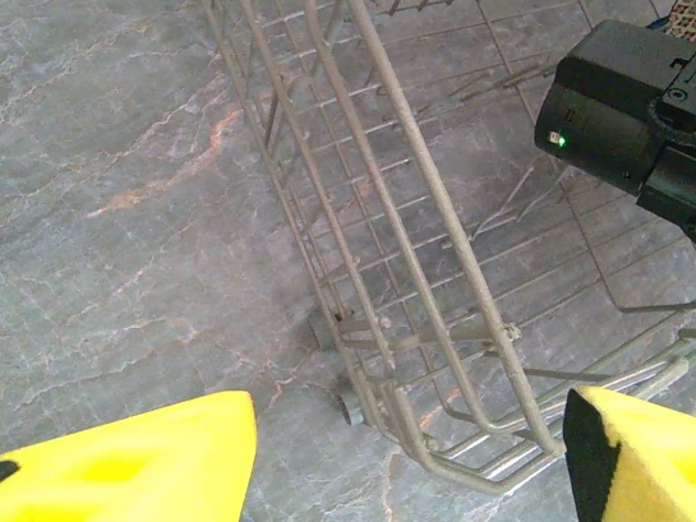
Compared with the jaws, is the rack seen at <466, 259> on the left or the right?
That's right.
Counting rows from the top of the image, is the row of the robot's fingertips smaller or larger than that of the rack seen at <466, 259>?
The row number is larger for the robot's fingertips.
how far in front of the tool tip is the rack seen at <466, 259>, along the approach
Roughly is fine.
Approx. 0.06 m.
